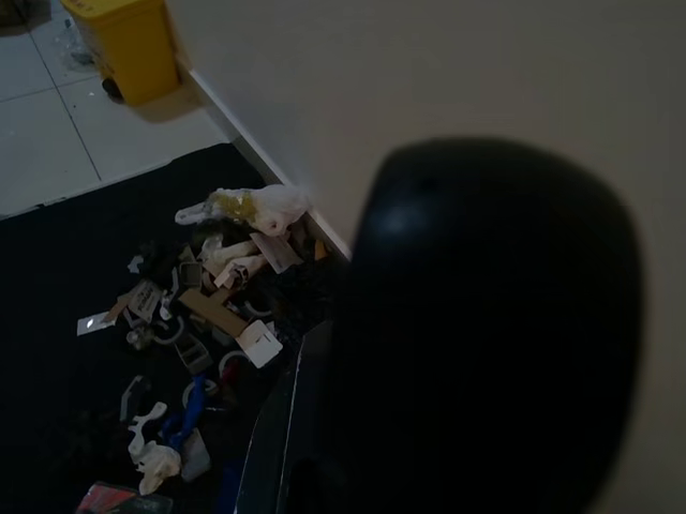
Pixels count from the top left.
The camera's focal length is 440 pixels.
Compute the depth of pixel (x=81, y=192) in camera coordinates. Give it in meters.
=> I'd estimate 1.162m.
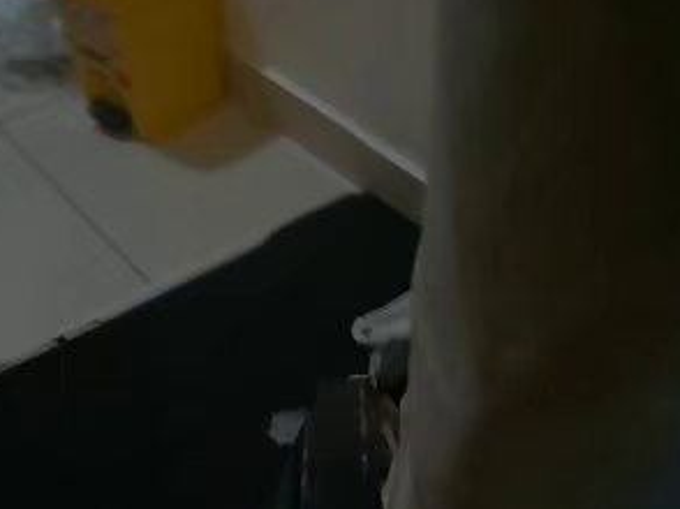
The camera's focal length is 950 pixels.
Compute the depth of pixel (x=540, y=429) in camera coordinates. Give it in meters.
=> I'd estimate 0.101m.
